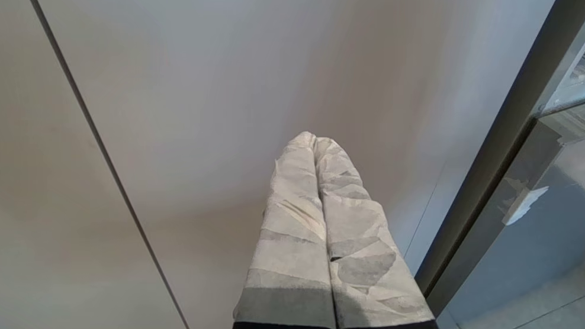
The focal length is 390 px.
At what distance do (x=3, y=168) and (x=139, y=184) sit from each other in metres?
0.120

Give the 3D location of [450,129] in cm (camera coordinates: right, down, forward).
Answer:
(23.8, -5.3, 58.7)

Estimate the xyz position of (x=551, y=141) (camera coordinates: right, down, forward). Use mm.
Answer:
(373, -34, 563)

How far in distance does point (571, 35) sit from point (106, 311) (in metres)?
0.747

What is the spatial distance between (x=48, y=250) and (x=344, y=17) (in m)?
0.404

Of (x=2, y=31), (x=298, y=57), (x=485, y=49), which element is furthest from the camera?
(x=485, y=49)

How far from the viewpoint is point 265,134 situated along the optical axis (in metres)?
0.424

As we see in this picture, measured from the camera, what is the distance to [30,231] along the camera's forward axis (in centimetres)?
39.1

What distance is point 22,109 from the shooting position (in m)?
0.302

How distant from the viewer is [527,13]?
1.572 feet

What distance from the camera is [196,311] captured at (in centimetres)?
65.8

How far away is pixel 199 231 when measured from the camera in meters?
0.502

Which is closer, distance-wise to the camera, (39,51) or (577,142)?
(39,51)

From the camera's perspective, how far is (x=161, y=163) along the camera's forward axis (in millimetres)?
394

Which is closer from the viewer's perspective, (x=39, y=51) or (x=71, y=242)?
(x=39, y=51)

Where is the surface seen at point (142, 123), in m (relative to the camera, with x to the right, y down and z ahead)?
(-0.138, -0.037, 0.351)

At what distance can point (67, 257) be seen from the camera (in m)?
0.440

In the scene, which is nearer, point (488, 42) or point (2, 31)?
point (2, 31)

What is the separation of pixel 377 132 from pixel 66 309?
484mm

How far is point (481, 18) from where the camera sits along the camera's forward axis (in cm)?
45.1

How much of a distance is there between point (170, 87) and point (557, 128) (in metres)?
0.528

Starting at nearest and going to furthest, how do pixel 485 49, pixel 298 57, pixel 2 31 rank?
1. pixel 2 31
2. pixel 298 57
3. pixel 485 49

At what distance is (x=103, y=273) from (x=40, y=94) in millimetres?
274
